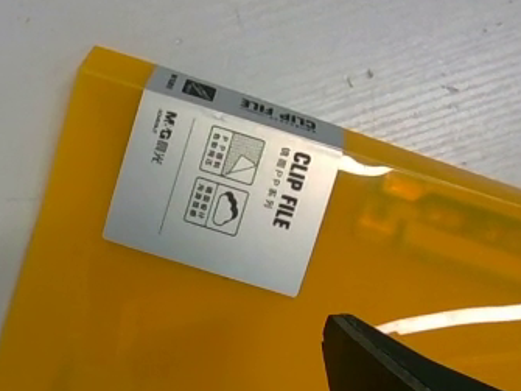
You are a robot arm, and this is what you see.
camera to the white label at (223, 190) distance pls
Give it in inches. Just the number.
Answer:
8.0
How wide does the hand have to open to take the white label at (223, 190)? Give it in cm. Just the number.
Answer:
6.9
